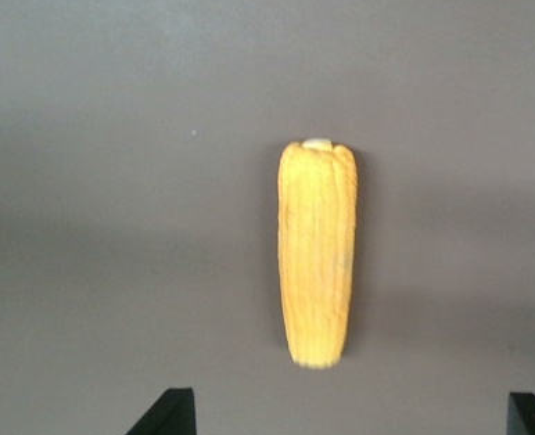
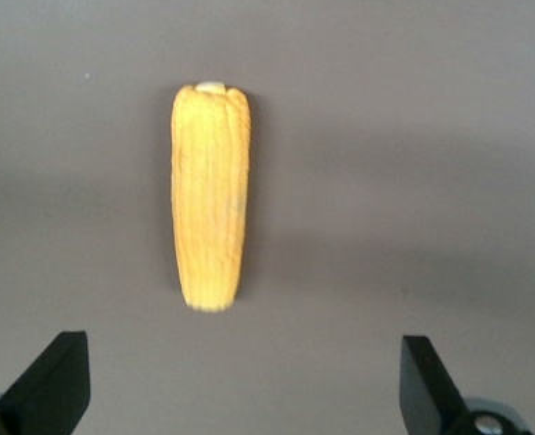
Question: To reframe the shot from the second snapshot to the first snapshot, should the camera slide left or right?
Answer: left

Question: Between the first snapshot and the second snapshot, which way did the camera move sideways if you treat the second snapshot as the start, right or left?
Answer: left

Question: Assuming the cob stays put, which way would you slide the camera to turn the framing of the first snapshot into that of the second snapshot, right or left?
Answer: right

